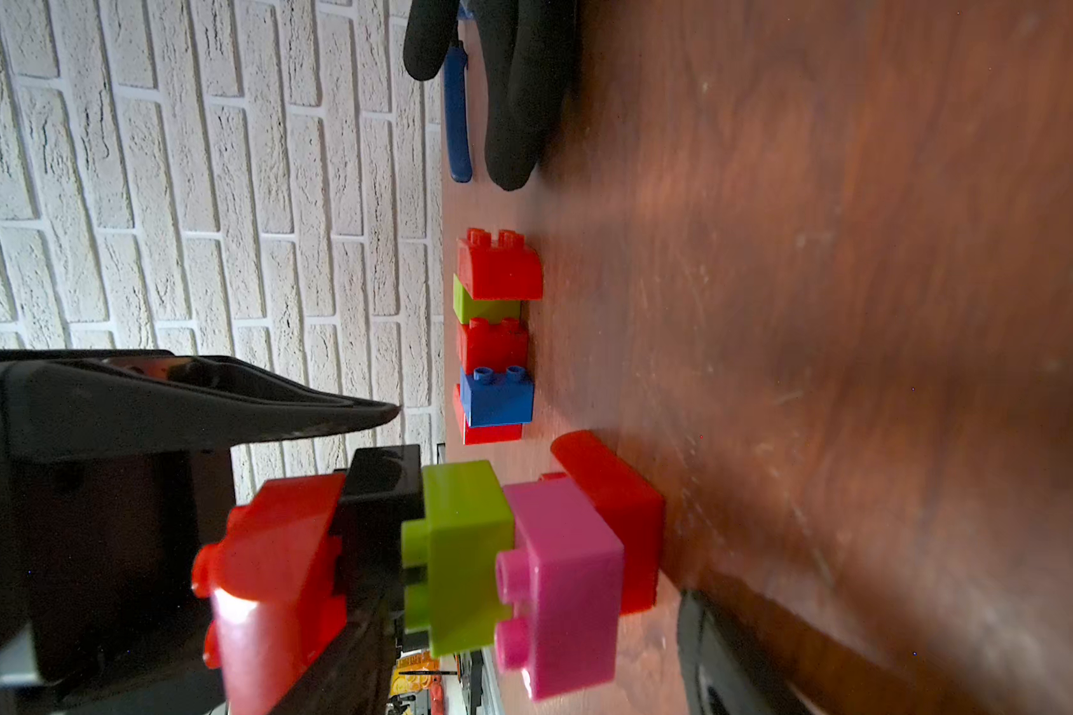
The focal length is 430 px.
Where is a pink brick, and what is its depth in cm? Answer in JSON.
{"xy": [562, 567], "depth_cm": 8.3}
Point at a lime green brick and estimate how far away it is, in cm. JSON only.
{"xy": [456, 541], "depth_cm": 9.2}
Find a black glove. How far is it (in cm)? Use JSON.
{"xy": [529, 33], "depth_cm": 13.4}
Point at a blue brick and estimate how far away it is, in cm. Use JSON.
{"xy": [494, 395], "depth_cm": 20.2}
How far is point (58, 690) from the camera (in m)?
0.122
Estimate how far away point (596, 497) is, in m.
0.108
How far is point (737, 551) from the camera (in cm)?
8.3
